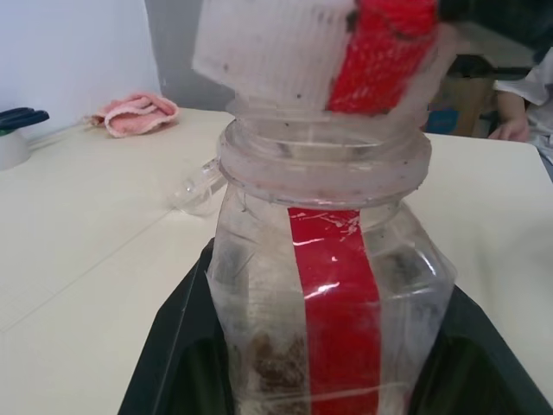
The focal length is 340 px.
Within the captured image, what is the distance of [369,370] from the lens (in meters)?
0.060

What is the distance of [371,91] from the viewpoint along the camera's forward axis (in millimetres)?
67

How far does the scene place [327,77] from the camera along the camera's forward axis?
6.7 centimetres

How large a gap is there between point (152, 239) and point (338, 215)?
30.4 centimetres

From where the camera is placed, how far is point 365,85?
2.63 inches

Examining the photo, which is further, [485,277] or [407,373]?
[485,277]

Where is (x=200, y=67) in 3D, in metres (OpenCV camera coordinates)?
(-0.016, -0.029, 0.069)

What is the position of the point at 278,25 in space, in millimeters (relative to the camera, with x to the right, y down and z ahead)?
(0, -35, 64)

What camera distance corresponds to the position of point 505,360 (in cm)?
5.8

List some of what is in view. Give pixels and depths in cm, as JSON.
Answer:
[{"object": "bottle", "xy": [333, 286], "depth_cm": 5.9}]

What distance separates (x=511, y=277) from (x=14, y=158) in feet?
2.175

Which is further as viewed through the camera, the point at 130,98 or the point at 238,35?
the point at 130,98

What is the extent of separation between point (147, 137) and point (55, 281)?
0.394m

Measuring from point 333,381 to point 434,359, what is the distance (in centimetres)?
1.9

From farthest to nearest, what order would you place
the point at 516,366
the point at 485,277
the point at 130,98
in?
the point at 130,98, the point at 485,277, the point at 516,366

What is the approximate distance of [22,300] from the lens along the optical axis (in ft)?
0.873

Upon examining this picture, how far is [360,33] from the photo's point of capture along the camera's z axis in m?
0.063

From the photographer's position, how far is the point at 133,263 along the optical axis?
0.303 metres
